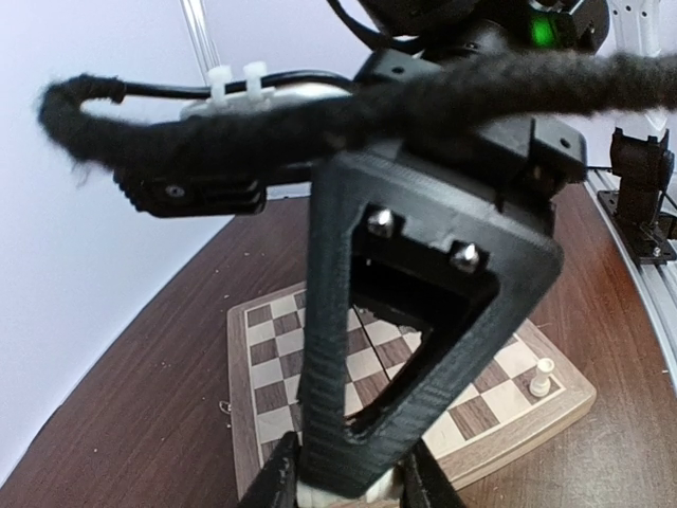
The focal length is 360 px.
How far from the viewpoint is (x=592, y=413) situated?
0.229 meters

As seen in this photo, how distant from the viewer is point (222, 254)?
0.615 metres

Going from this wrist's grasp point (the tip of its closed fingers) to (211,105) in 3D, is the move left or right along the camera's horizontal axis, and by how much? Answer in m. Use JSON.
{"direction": "left", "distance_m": 0.047}

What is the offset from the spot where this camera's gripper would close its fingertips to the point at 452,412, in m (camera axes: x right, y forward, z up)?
(0.078, 0.154, -0.059)

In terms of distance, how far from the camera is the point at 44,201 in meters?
0.383

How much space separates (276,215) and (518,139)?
66.0cm

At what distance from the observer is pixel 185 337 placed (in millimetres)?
438

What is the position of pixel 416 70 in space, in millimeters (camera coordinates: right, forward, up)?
(16, 77, 47)

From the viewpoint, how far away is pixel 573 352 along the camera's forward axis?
0.283m

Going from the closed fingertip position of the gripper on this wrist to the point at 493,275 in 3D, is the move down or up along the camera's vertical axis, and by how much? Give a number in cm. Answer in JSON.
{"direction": "up", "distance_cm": 5.1}

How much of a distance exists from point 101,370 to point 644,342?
2.187ft

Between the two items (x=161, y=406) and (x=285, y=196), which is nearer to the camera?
(x=161, y=406)

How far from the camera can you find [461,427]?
0.772 feet

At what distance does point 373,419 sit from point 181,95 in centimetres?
11.6

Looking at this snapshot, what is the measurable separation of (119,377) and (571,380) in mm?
513

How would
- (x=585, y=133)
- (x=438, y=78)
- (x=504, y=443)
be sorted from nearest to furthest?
(x=438, y=78) < (x=504, y=443) < (x=585, y=133)

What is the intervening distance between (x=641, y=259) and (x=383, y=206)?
17.42 inches

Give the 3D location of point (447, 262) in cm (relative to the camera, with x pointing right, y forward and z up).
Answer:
(2.3, 8.1, 0.0)

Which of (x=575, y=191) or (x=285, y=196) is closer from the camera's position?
(x=575, y=191)

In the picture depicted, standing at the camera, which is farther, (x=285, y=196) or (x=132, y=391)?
(x=285, y=196)

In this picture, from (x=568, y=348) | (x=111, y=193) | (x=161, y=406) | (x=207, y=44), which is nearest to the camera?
(x=568, y=348)

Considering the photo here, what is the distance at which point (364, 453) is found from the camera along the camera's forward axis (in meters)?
0.073

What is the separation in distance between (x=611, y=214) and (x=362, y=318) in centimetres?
40.4

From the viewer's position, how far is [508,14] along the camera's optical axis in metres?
0.125

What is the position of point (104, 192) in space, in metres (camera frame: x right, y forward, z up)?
(-0.399, 0.482, 0.119)

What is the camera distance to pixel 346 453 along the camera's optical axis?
73 millimetres

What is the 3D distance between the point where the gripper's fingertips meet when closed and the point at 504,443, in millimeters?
178
